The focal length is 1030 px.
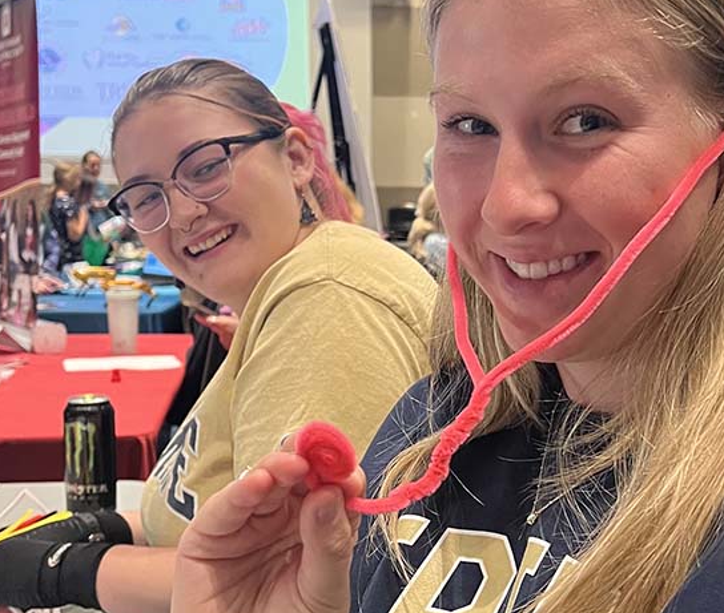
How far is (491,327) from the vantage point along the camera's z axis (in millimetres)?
943

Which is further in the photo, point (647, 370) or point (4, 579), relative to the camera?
point (4, 579)

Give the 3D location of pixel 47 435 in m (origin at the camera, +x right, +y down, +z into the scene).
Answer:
(-0.61, 0.25, 2.07)

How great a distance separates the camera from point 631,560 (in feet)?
2.06

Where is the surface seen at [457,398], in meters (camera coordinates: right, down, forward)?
(0.09, 0.09, 0.95)

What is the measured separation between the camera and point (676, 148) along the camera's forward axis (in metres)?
0.68

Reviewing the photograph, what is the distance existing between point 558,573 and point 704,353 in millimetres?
188

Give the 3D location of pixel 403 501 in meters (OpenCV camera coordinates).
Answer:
(0.03, 0.13, 0.68)

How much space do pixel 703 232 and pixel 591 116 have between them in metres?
0.12

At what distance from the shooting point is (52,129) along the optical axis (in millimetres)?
7851

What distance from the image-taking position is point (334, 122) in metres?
3.26

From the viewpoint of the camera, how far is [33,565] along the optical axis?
1.20 m

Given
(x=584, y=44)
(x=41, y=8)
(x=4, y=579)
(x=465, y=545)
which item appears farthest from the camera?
(x=41, y=8)

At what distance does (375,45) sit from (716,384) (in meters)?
8.43

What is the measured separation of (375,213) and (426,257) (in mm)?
524

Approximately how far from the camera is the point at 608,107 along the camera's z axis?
68 cm

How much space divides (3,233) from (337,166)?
1.00 m

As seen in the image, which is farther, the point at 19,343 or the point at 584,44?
the point at 19,343

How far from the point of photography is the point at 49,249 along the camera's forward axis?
227 inches

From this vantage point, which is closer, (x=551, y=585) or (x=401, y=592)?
(x=551, y=585)

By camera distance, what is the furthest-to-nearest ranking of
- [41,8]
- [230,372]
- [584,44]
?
[41,8] > [230,372] > [584,44]

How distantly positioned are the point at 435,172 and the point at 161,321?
354cm

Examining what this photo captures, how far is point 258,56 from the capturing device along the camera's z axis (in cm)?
796
